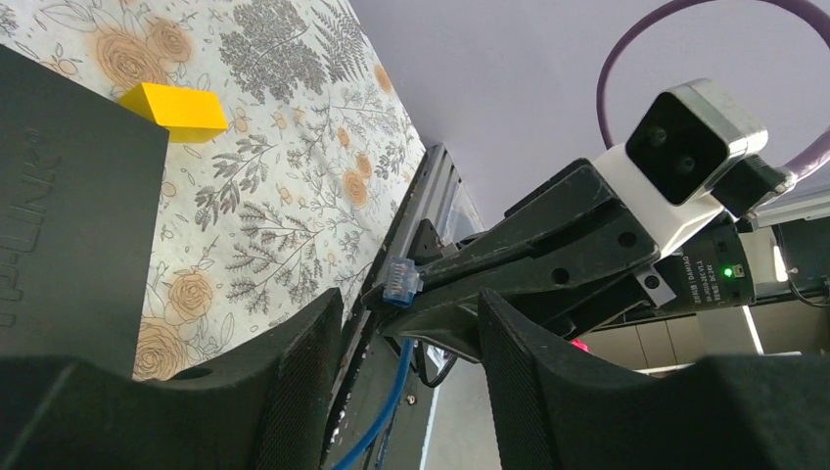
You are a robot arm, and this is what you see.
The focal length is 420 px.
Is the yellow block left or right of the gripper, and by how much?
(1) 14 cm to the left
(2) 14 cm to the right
(1) 14 cm to the left
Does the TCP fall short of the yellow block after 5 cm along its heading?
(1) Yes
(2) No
(1) Yes
